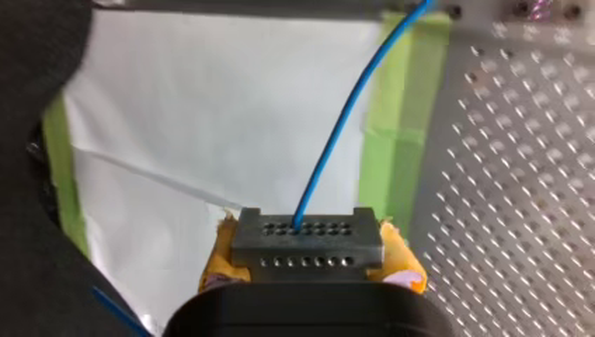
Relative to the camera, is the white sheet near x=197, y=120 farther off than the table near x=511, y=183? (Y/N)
Y
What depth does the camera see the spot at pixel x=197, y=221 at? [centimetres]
Around 49.0 centimetres
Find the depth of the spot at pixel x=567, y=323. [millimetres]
Around 353 millimetres
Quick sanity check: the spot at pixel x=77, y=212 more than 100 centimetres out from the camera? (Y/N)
N
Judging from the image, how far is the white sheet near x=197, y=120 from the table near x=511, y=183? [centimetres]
Around 29.9 centimetres
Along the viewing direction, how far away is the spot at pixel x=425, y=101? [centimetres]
Around 33.5 centimetres
